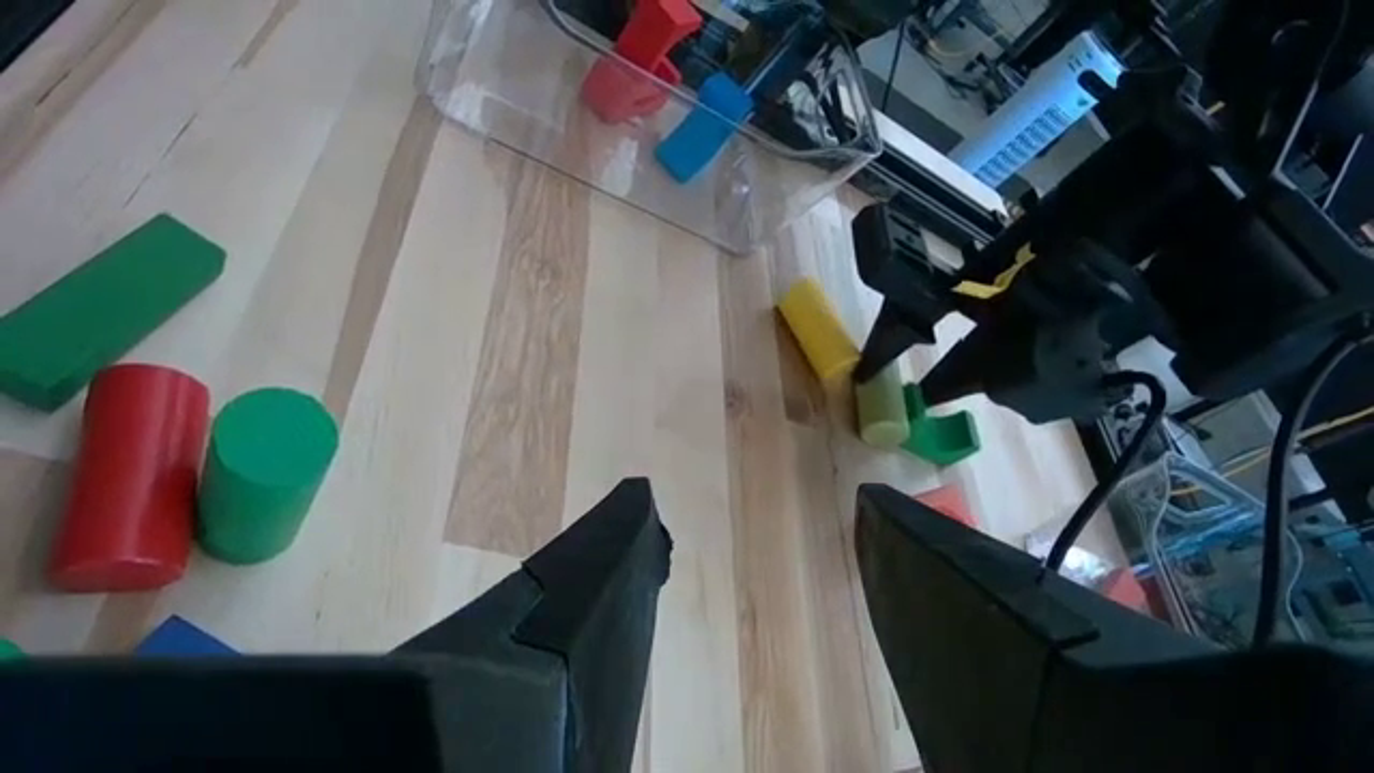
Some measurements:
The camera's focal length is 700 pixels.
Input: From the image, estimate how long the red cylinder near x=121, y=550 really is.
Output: About 6.3 cm, I think.
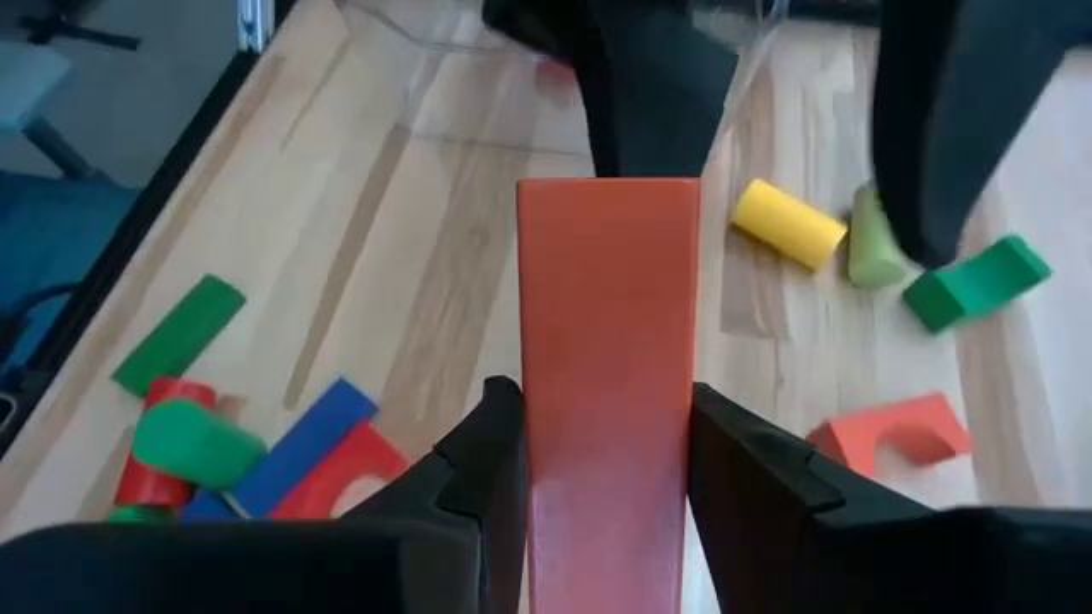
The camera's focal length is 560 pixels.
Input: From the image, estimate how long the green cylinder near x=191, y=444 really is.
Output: About 5.3 cm, I think.
